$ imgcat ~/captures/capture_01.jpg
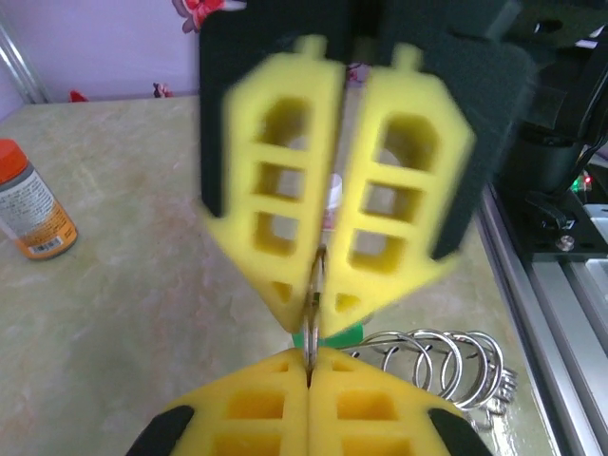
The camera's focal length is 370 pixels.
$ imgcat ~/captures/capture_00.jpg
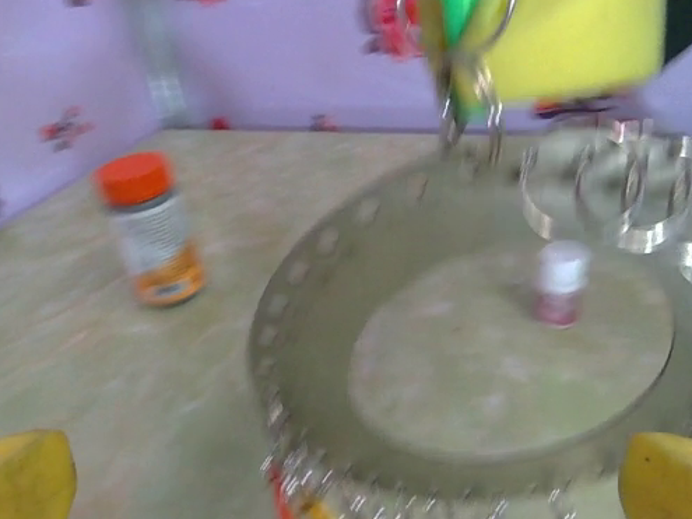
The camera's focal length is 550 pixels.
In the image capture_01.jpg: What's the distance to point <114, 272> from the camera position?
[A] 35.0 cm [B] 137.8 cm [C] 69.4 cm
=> A
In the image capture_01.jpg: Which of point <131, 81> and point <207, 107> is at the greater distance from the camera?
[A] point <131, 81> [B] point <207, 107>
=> A
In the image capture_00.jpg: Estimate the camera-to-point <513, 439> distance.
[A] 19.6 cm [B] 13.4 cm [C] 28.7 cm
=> C
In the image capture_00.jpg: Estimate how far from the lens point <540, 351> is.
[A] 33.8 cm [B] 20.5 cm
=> A
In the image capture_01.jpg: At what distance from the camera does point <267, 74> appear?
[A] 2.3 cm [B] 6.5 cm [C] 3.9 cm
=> B
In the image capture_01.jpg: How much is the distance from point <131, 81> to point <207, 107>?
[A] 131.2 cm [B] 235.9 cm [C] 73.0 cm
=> C
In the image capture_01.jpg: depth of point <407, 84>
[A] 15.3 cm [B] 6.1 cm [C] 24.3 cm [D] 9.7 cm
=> B
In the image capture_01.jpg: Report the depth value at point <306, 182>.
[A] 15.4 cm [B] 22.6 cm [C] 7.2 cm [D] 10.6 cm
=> C
